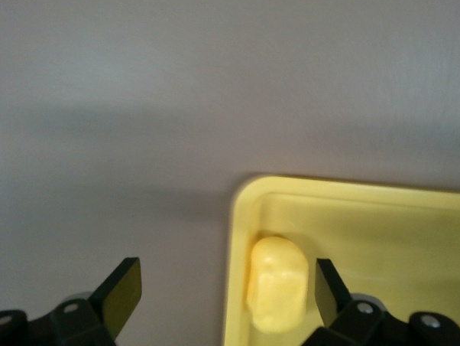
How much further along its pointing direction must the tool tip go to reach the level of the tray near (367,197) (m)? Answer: 0.117
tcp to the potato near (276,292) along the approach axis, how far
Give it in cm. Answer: 9.6
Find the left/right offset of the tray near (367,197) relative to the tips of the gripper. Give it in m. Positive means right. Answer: +0.124
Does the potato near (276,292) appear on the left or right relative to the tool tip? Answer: right
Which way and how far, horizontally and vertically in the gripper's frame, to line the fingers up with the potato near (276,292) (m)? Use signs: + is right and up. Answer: [+0.037, -0.060]
